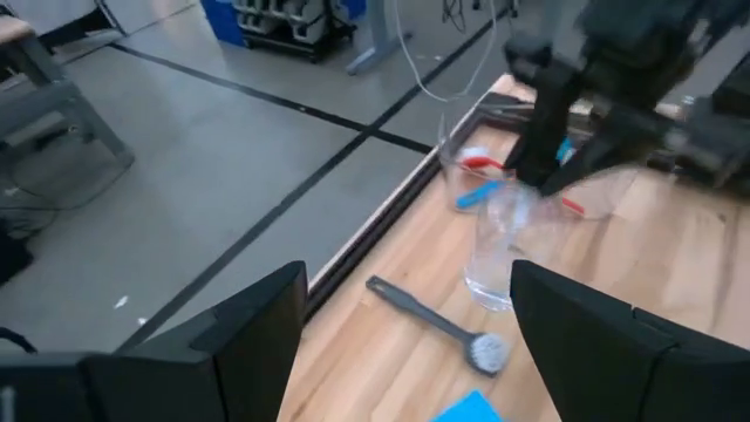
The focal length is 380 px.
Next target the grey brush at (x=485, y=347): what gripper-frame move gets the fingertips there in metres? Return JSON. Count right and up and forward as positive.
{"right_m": 0.101, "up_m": -0.209, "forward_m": 0.227}

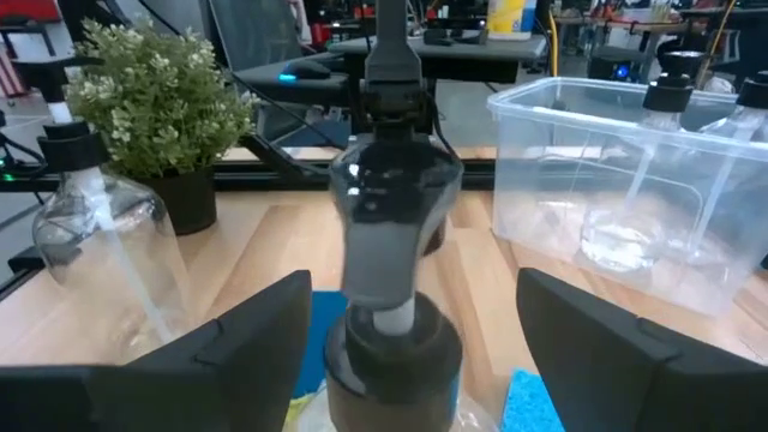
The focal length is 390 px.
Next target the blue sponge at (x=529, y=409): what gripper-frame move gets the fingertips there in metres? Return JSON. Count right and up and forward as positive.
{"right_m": 0.079, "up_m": -0.134, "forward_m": 0.082}

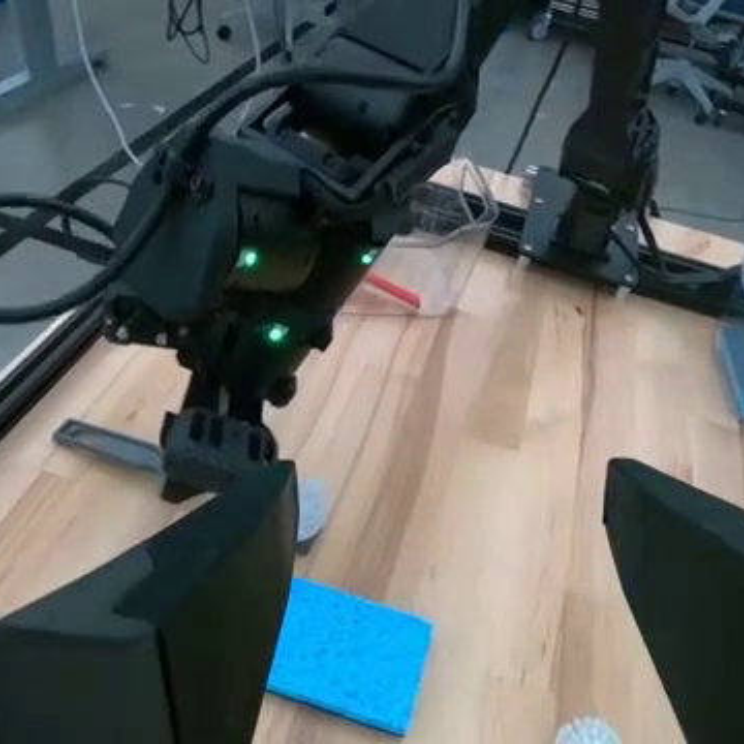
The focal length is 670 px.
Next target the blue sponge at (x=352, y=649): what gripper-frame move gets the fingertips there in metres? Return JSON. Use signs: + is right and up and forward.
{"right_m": -0.035, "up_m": -0.212, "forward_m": 0.199}

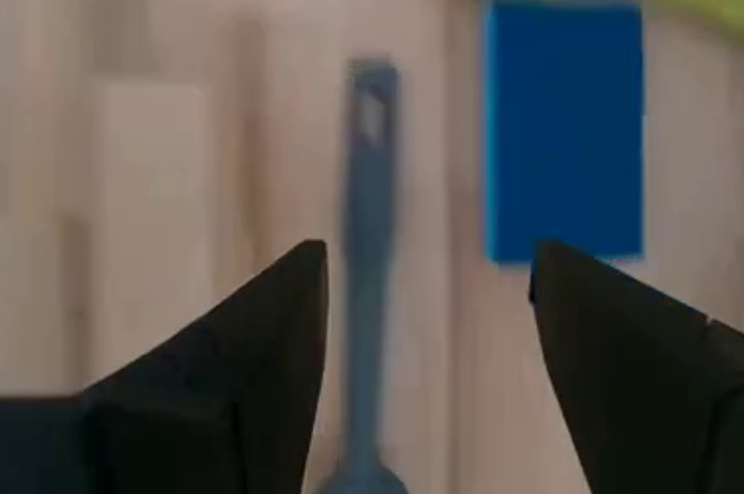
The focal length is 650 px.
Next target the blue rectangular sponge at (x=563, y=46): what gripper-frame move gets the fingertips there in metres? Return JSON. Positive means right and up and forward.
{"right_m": 0.063, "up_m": 0.011, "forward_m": 0.158}

